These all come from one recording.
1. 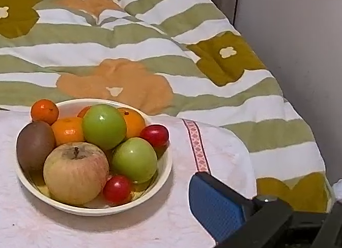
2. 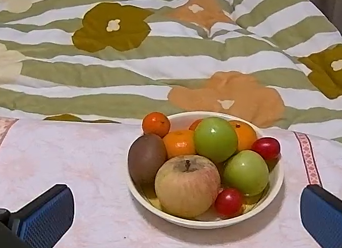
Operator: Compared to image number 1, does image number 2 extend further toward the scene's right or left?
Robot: left
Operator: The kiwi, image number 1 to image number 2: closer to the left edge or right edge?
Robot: right edge
